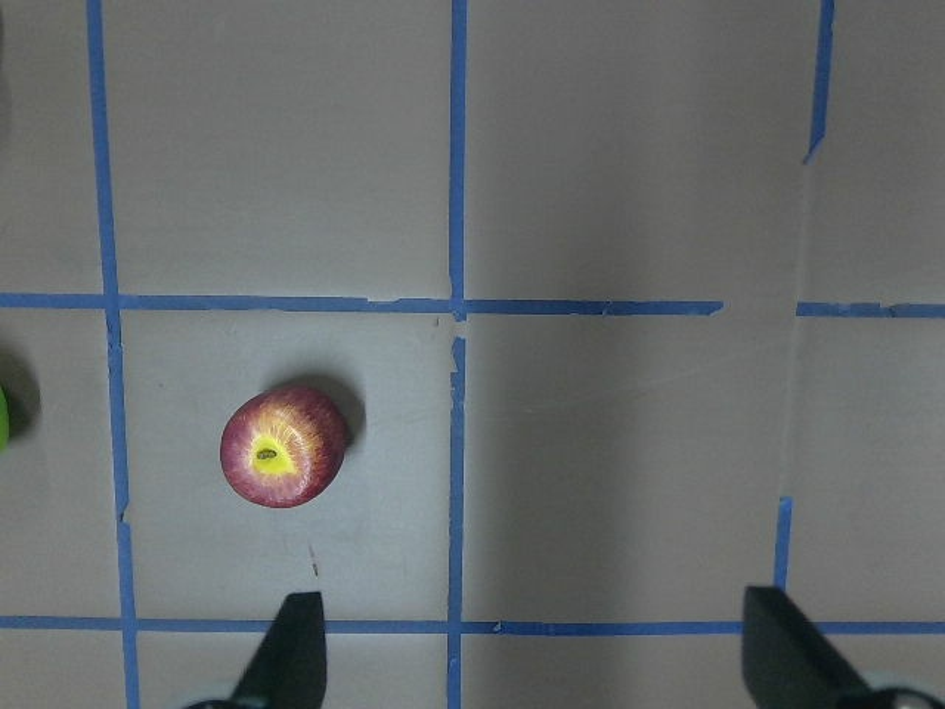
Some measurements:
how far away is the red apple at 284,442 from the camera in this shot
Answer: 42.6 centimeters.
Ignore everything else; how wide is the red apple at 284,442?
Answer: 8.1 centimeters.
